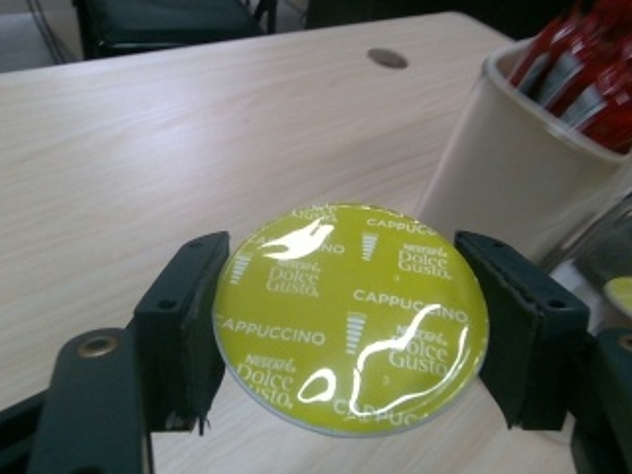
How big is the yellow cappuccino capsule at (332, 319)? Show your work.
Actual size ~ 5.0 cm
Endpoints: (214, 319), (486, 319)
Apparent size = 486 - 214 = 272 px
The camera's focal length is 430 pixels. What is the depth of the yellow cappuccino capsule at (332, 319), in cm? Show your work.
Depth = focal length * actual size / apparent size = 430 * 5.0 / 272 = 7.9 cm
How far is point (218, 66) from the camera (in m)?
0.41
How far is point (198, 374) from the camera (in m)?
0.07
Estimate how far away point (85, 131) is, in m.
0.32
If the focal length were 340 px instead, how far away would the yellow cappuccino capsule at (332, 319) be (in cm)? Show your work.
Depth = focal length * actual size / apparent size = 340 * 5.0 / 272 = 6.2 cm
